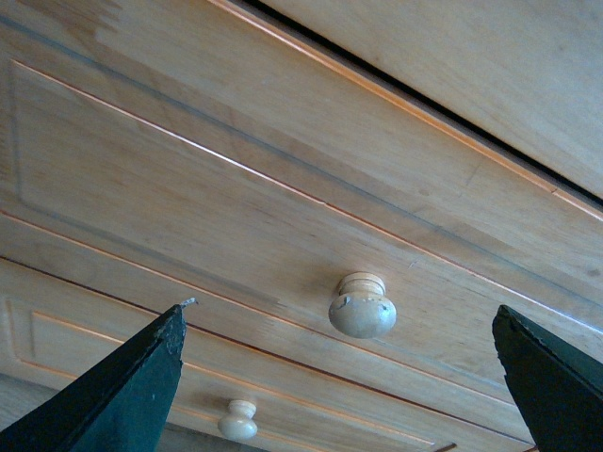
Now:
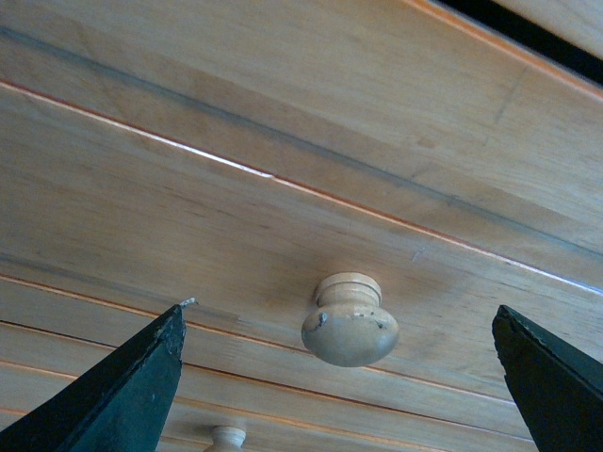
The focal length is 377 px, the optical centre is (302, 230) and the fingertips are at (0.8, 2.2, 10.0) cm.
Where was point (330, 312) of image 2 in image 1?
[351, 296]
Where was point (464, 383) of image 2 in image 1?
[439, 371]
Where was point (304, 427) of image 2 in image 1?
[307, 405]
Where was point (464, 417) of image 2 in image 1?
[438, 403]
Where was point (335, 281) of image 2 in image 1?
[354, 277]
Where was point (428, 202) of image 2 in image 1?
[422, 229]
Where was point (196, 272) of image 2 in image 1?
[256, 263]
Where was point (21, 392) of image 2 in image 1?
[78, 353]
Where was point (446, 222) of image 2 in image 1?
[433, 243]
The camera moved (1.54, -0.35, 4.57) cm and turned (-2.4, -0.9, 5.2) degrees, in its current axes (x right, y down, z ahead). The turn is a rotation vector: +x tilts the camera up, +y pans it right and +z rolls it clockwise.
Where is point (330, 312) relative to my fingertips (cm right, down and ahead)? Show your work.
In image 1: (351, 296)
Lens distortion: small
Without the rotation = (351, 296) rotated by (2.4, 0.9, -5.2) degrees = (362, 275)
Parallax in y = 275 - 312 = -37 px
Pixels from centre = 275 - 230 = 45 px
Depth = (focal length · move down - pixels from centre · move ahead) / parallax = (377 · (-0.35) - 45 · 4.57) / (-37) = (-131.95 - 205.65) / (-37) = -337.6 / (-37) = 9.1 cm
Right of the camera = (x - centre x) · depth / focal length = (330 - 302) · 9.1 / 377 = 0.7 cm
Down from the camera = (y - centre y) · depth / focal length = (312 - 230) · 9.1 / 377 = 2.0 cm
Offset = (right, down, depth) - fingertips = (0.7, 2.0, 9.1) - (0.8, 2.2, 10.0) = (-0.1, -0.2, -0.9) cm
Would the fingertips close on that exact spot? yes
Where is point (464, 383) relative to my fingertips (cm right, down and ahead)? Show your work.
In image 1: (439, 371)
Lens distortion: small
Without the rotation = (439, 371) rotated by (2.4, 0.9, -5.2) degrees = (455, 341)
Parallax in y = 341 - 383 = -42 px
Pixels from centre = 341 - 230 = 111 px
Depth = (focal length · move down - pixels from centre · move ahead) / parallax = (377 · (-0.35) - 111 · 4.57) / (-42) = (-131.95 - 507.27) / (-42) = -639.22 / (-42) = 15.2 cm
Right of the camera = (x - centre x) · depth / focal length = (464 - 302) · 15.2 / 377 = 6.5 cm
Down from the camera = (y - centre y) · depth / focal length = (383 - 230) · 15.2 / 377 = 6.2 cm
Offset = (right, down, depth) - fingertips = (6.5, 6.2, 15.2) - (0.8, 2.2, 10.0) = (5.7, 4.0, 5.2) cm
Would the fingertips close on that exact spot? no
